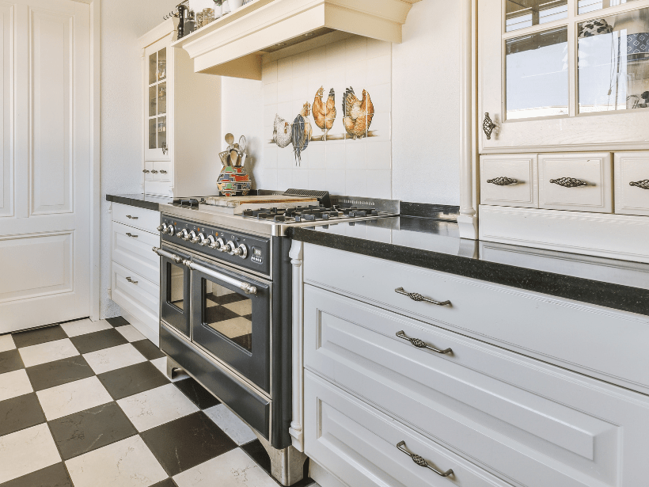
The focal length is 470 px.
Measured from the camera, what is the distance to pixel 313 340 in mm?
1494

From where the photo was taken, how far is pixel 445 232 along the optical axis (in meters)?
1.47

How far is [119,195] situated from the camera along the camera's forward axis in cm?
331

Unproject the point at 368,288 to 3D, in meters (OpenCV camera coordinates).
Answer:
(0.12, 0.12, 1.29)

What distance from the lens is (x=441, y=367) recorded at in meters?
1.11

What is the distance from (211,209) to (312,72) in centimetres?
90

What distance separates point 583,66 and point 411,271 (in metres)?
0.61

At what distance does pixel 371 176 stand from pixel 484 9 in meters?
0.93

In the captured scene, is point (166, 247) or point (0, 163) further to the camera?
point (0, 163)

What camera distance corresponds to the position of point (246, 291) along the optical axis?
1.62 m

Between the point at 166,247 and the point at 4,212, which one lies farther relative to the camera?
the point at 4,212

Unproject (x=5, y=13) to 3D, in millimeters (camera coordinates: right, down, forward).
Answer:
(-1924, -1386, 2887)

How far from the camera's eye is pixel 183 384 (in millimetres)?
2316

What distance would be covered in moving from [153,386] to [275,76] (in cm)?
174

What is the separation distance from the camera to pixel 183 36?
2619 mm

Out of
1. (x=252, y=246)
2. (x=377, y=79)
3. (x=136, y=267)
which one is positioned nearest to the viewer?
(x=252, y=246)

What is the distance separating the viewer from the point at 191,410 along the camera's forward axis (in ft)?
6.75

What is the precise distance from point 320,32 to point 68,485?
206 cm

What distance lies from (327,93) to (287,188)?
57cm

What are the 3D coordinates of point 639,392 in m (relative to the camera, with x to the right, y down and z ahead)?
(0.52, 0.25, 0.78)

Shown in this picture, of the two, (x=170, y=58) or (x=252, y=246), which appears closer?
(x=252, y=246)

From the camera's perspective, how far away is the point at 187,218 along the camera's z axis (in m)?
2.09

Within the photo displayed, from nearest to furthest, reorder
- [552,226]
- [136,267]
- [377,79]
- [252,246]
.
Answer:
1. [552,226]
2. [252,246]
3. [377,79]
4. [136,267]
